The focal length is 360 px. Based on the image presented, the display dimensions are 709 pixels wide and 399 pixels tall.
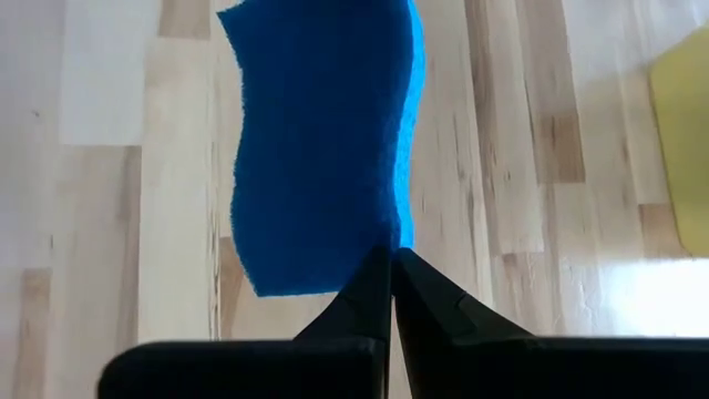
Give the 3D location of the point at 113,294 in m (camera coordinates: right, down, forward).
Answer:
(-0.139, 0.053, 0.200)

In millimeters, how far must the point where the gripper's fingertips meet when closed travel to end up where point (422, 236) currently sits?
136

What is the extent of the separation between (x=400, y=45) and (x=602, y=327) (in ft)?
0.86

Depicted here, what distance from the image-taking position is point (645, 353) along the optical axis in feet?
0.12

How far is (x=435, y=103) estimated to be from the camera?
25.6cm

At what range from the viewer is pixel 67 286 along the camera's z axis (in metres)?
0.20

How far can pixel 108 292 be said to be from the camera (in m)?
0.20

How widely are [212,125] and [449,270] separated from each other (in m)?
0.18

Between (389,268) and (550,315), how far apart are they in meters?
0.22

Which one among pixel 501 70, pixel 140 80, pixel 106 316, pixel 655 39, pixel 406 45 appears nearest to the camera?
pixel 406 45

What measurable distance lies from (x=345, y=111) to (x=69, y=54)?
0.672ft

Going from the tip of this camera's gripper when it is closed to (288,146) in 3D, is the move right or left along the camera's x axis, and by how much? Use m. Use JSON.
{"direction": "left", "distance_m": 0.035}

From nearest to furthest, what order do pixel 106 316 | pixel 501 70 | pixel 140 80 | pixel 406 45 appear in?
pixel 406 45
pixel 106 316
pixel 140 80
pixel 501 70

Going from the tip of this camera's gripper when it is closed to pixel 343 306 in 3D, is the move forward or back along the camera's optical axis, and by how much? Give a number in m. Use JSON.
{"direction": "back", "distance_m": 0.041}

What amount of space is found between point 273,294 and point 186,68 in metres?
0.17

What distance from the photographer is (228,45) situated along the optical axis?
0.23m

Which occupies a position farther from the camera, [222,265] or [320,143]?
[222,265]

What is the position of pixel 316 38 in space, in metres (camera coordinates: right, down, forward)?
(-0.015, -0.053, 0.117)

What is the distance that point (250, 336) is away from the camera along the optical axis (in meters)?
0.21

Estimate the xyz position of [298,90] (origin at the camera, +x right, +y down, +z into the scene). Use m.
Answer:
(-0.021, -0.036, 0.119)

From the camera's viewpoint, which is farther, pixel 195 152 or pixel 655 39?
pixel 655 39

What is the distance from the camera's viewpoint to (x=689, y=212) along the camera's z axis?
27.3 centimetres

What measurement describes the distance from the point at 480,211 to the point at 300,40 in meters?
0.18

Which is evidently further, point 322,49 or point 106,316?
point 106,316

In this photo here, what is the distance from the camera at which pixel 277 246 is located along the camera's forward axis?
122 mm

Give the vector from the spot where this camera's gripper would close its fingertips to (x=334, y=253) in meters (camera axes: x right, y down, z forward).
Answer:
(-0.019, -0.002, 0.005)

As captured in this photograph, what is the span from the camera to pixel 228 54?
231 mm
